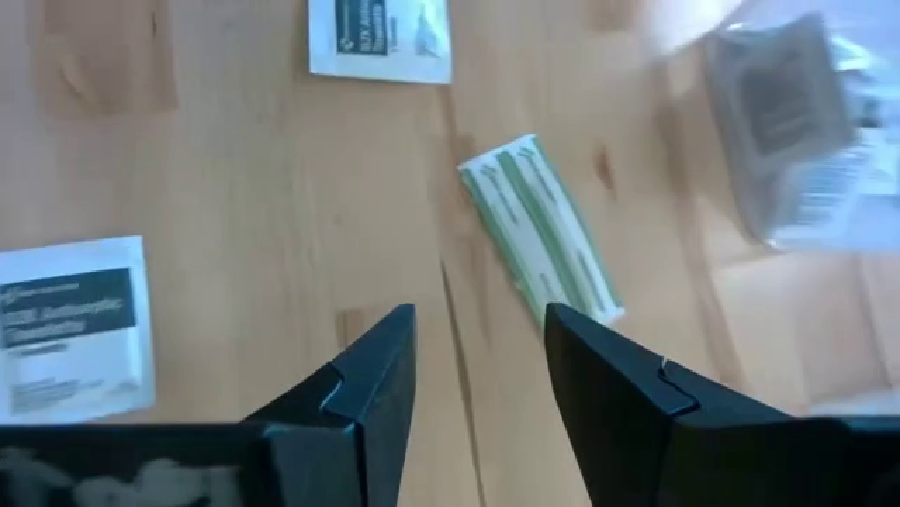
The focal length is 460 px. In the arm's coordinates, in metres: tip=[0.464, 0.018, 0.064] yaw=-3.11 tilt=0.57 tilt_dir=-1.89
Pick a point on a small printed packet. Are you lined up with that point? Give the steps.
Small printed packet: at (76, 358)
Spot straight below the gripper: (435, 328)
Offset right in the picture: about -0.117 m
Offset up in the picture: about -0.009 m
Picture right, in the arm's axes = (cos(yaw), sin(yaw)) = (cos(-3.11), sin(-3.11)) = (-1.000, -0.032)
Picture up, in the arm's axes = (-sin(yaw), cos(yaw)) = (0.032, -1.000)
Move = offset right * picture right + offset up * picture up = -0.117 * (-1.000, -0.032) + (-0.009) * (0.032, -1.000) = (0.117, 0.013) m
Target = tip + move = (0.464, 0.018) + (0.117, 0.013) = (0.581, 0.031) m
Length of the move = sqrt(0.117^2 + 0.013^2) = 0.118 m
Lined up (within 0.02 m)? 0.118 >= 0.02, so no
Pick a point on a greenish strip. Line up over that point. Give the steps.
Greenish strip: at (536, 141)
Spot straight below the gripper: (435, 328)
Offset right in the picture: about 0.045 m
Offset up in the picture: about 0.081 m
Picture right, in the arm's axes = (cos(yaw), sin(yaw)) = (cos(-3.11), sin(-3.11)) = (-1.000, -0.032)
Picture up, in the arm's axes = (-sin(yaw), cos(yaw)) = (0.032, -1.000)
Move = offset right * picture right + offset up * picture up = 0.045 * (-1.000, -0.032) + 0.081 * (0.032, -1.000) = (-0.042, -0.082) m
Target = tip + move = (0.464, 0.018) + (-0.042, -0.082) = (0.422, -0.064) m
Length of the move = sqrt((-0.042)^2 + (-0.082)^2) = 0.092 m
Lined up before moving (within 0.02 m)? 0.092 >= 0.02, so no
